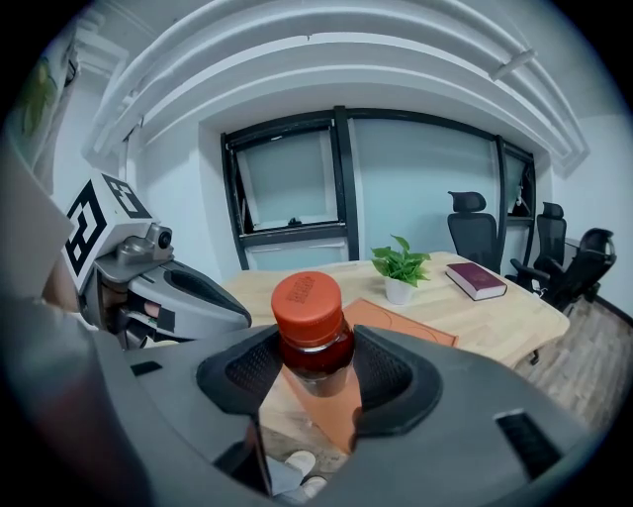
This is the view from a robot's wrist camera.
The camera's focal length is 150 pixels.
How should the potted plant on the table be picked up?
Grip it gently by its white pot and keep it upright, without squeezing the leaves.
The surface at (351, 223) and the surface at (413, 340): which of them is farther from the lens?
The surface at (351, 223).
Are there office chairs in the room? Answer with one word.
Yes
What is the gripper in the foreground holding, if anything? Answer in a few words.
A bottle with an orange-red cap
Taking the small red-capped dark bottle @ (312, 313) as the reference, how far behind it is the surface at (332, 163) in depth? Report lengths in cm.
103.8 centimetres.
